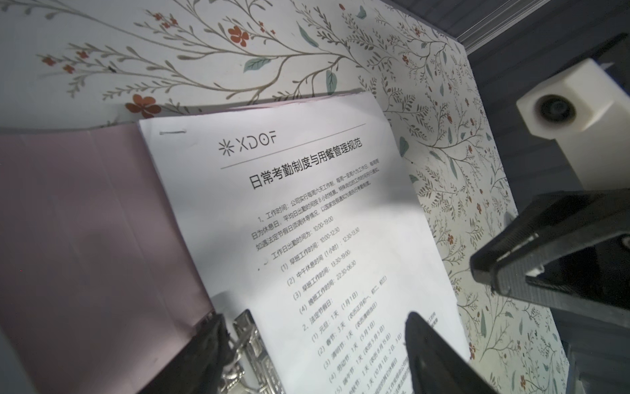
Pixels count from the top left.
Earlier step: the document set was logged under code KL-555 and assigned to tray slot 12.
Q: What distance is the point at 572,20 from the camera at?
A: 44.9 cm
Q: what depth is the clip near 251,351 at
A: 12.8 cm
Q: For the point at 94,89 and the point at 559,54, which is farther from the camera?
A: The point at 559,54
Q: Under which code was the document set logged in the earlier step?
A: The document set was logged under code KL-555.
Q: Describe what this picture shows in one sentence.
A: A stapled document printed in Chinese lies beside a pinkish folder and a shiny metal object on a flower-patterned surface, with dark gripper parts at the edges of the view.
Q: What depth does the camera see the point at 410,303 at?
A: 21.9 cm
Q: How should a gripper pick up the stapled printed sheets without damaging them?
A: Pinch them gently by an edge and lift slowly so that the paper doesn't crease or tear.
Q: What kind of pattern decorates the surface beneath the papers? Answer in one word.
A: Floral
